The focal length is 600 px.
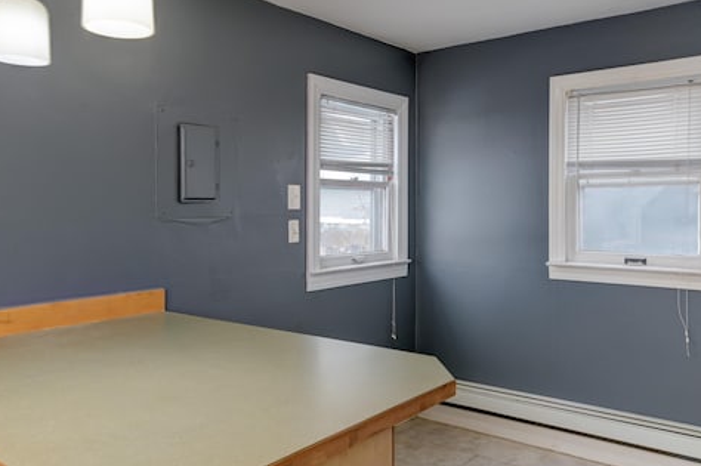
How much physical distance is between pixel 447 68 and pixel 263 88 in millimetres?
1422

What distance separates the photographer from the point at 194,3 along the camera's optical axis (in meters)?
2.68

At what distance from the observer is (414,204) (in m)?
4.05

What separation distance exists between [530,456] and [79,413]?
99.4 inches

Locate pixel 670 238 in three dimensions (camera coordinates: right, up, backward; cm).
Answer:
(169, -3, -307)

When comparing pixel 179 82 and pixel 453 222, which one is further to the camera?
pixel 453 222

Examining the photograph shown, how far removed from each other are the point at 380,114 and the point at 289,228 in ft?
3.63

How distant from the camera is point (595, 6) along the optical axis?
3016 millimetres

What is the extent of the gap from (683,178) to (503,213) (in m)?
1.03

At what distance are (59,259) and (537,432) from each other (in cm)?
262

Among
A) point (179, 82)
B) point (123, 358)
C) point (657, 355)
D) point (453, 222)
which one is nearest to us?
point (123, 358)

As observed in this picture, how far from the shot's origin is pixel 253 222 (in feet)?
9.73

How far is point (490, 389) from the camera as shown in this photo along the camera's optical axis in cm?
371

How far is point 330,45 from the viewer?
3366 mm

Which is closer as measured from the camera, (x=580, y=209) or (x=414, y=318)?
(x=580, y=209)

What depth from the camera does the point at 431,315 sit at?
13.2ft

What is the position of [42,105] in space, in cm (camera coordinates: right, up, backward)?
(-110, 46, -219)

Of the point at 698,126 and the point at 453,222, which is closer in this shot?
the point at 698,126

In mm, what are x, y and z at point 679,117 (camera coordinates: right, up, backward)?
(1715, 601, -3002)

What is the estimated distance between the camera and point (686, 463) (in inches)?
115

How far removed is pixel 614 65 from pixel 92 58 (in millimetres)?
2590

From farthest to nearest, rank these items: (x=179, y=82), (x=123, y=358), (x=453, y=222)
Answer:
(x=453, y=222)
(x=179, y=82)
(x=123, y=358)

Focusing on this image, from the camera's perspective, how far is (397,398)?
1287mm
